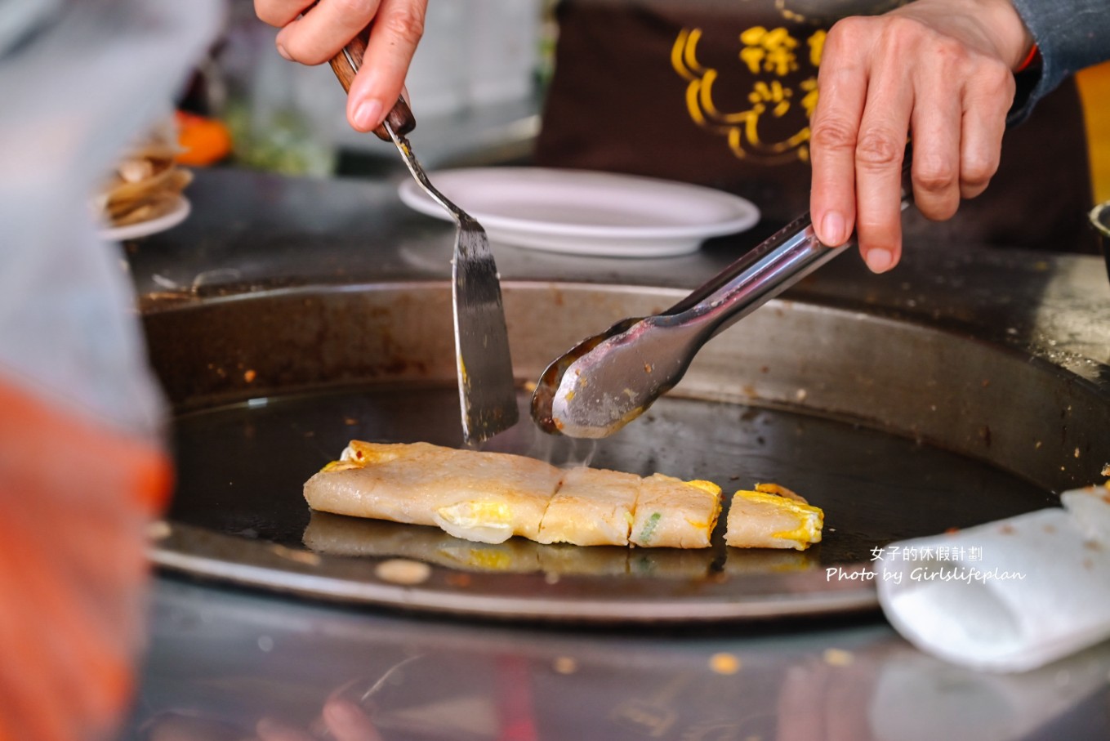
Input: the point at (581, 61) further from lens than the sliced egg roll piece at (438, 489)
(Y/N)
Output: Y
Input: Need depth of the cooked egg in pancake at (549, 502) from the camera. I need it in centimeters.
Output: It's 70 centimeters away.
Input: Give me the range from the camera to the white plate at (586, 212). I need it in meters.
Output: About 0.96 meters.
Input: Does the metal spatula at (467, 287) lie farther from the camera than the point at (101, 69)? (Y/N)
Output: Y
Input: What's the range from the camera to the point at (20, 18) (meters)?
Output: About 0.41 meters.
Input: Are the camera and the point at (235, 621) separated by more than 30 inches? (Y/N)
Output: N
